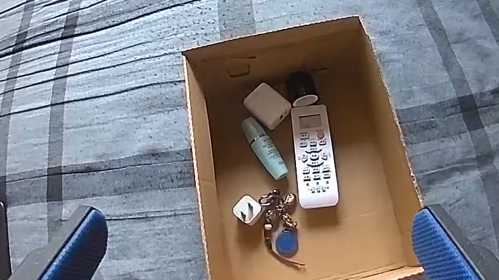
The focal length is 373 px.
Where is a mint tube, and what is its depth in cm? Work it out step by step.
Pixel: (264, 149)
Opposite edges: (245, 118), (282, 178)
Apparent span = sqrt((282 - 245)^2 + (178 - 118)^2) = 70 px
True span: about 9.1 cm
Depth = focal length * true span / apparent span = 373 * 9.1 / 70 = 48.5 cm
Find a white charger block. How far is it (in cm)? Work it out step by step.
Pixel: (266, 104)
Opposite edges: (251, 92), (283, 120)
Apparent span = sqrt((283 - 251)^2 + (120 - 92)^2) = 43 px
True span: about 5.6 cm
Depth = focal length * true span / apparent span = 373 * 5.6 / 43 = 48.6 cm
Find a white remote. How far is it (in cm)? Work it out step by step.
Pixel: (315, 157)
Opposite edges: (295, 156), (333, 154)
Apparent span = sqrt((333 - 295)^2 + (156 - 154)^2) = 38 px
True span: about 4.8 cm
Depth = focal length * true span / apparent span = 373 * 4.8 / 38 = 47.1 cm
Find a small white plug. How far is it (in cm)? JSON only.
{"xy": [247, 208], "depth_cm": 42.5}
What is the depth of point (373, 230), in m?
0.424
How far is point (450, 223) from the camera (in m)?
0.097
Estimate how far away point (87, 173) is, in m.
0.495
